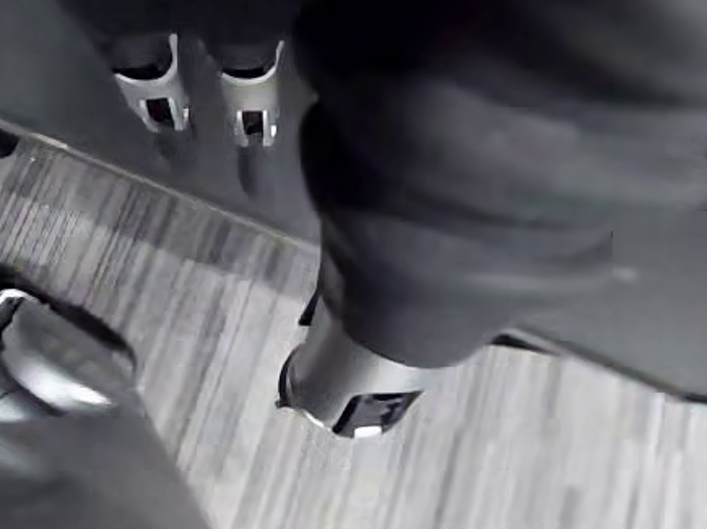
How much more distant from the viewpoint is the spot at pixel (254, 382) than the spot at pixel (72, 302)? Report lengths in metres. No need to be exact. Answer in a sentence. The spot at pixel (254, 382) is 0.10 m farther back.
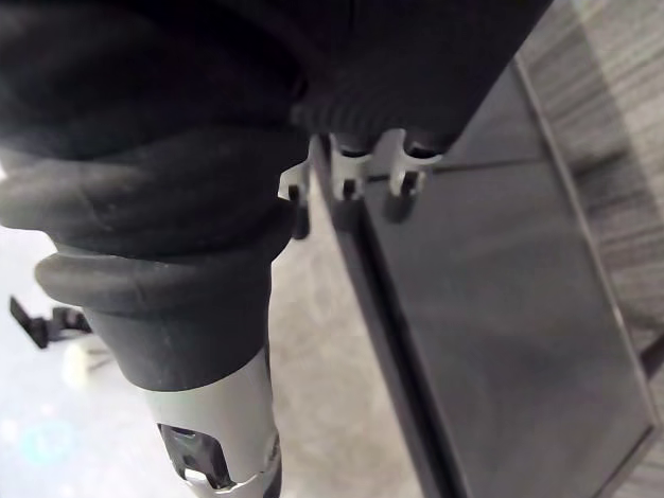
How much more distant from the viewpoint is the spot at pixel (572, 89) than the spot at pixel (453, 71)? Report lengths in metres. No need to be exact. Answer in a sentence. The spot at pixel (572, 89) is 0.52 m farther back.
